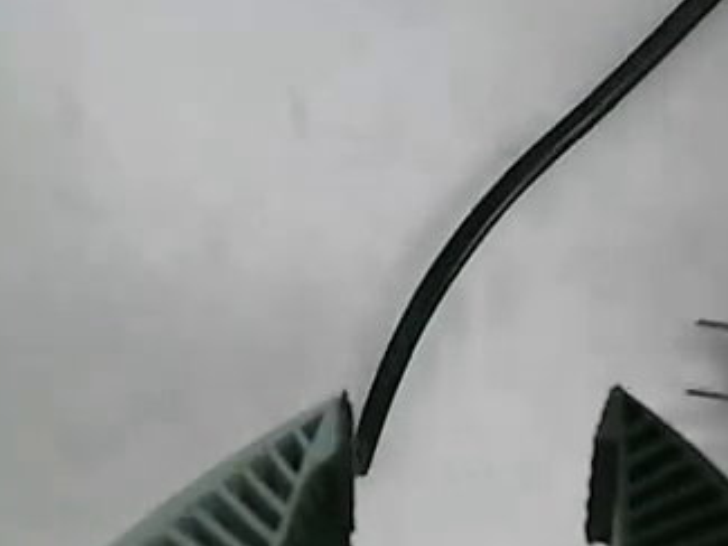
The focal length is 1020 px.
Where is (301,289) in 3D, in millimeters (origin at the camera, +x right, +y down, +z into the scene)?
(-11, 3, 187)

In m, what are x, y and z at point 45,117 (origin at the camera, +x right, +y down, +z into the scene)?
(-0.061, -0.030, 0.198)

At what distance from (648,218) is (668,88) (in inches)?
0.90

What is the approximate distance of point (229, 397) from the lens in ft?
0.62

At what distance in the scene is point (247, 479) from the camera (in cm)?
11.3

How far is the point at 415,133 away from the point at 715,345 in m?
0.06

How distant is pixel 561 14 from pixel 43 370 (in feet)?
0.38

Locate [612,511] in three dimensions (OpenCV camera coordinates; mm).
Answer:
(28, 27, 115)

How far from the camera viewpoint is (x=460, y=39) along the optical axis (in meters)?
0.18

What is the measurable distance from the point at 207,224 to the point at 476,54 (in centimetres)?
5.9

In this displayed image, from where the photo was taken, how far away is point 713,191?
0.17 metres

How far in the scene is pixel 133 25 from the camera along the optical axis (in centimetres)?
19.4

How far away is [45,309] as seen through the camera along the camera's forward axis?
0.20 m

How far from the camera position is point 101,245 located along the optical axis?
0.639 ft

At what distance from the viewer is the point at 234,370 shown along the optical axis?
0.19 m

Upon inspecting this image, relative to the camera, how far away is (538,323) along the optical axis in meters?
0.18

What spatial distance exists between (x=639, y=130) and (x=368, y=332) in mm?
59

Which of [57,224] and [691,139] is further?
[57,224]

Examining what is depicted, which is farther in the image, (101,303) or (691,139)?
(101,303)

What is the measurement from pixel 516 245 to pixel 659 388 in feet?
0.11
